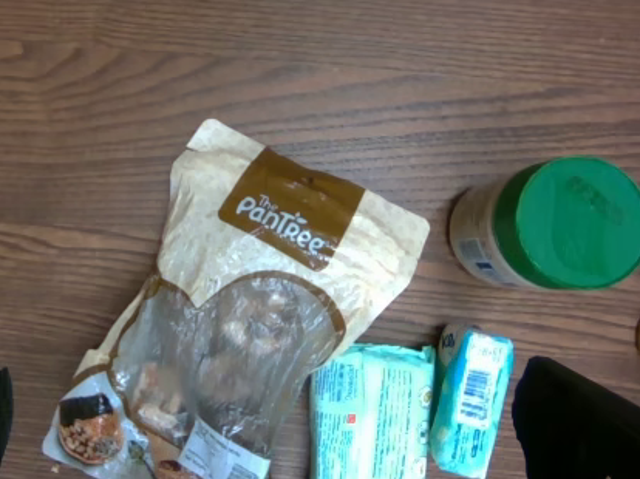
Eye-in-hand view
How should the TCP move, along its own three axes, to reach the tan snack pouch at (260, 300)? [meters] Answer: Right: 0.009 meters, then down: 0.099 meters, then forward: 0.161 meters.
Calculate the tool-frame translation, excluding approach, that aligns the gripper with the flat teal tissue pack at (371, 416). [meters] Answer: Right: 0.072 meters, then down: 0.160 meters.
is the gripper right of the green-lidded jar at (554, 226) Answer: No.
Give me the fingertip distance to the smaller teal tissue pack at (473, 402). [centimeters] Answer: Approximately 22.1 centimeters.
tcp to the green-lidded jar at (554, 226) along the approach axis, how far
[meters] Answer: Approximately 0.143 meters.
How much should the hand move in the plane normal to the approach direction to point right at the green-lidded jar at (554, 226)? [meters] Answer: Right: 0.150 meters, then down: 0.042 meters.
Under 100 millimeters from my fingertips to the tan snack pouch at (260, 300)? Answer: No.
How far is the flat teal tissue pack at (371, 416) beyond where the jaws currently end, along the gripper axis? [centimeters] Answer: Approximately 13.4 centimeters.
